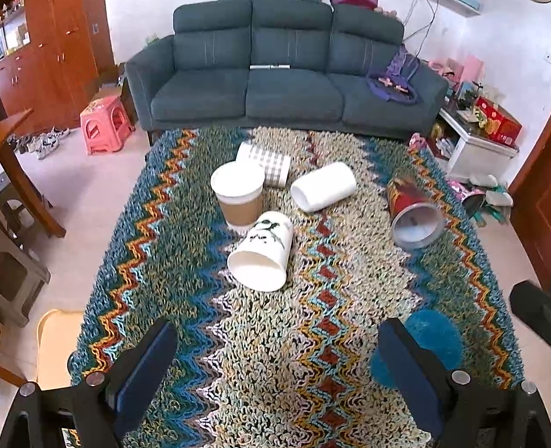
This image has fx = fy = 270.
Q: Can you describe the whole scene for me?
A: This is a living room with a dark grey sofa against the far side and a large patterned rug on the floor. Several cups in different colours are on the rug, and there is some clutter around the edges of the room. Dark gripper parts show at the bottom of the view.
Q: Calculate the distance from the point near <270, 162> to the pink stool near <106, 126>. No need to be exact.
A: roughly 1.7 m
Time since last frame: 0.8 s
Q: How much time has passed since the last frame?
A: 0.8 s
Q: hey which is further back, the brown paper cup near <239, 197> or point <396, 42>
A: point <396, 42>
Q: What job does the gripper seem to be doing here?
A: It seems to be picking up or gathering the cups on the rug.
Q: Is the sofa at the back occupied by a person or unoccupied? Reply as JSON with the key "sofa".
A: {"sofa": "unoccupied"}
